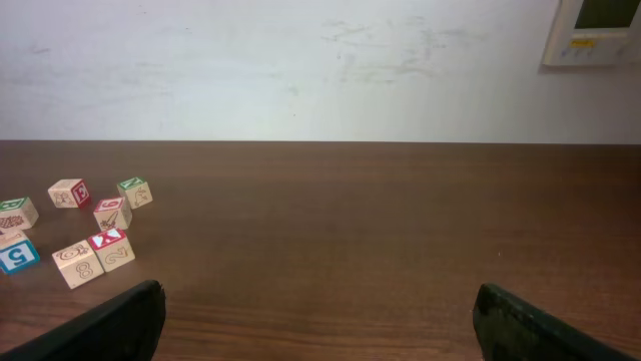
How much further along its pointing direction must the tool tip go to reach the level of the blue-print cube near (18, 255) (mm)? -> 203 mm
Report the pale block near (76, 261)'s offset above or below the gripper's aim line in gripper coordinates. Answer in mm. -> down: 130 mm
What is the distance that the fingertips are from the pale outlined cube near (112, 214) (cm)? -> 38.5 cm
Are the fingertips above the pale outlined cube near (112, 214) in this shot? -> no
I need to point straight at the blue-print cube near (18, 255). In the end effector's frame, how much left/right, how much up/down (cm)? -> left: 31.8 cm / down: 14.3 cm
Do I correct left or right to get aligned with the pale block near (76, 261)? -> left
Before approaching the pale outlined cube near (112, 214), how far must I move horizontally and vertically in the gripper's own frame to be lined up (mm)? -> left: 250 mm / down: 129 mm
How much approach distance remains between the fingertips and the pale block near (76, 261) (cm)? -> 17.7 cm
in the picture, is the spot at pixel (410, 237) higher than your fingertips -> yes
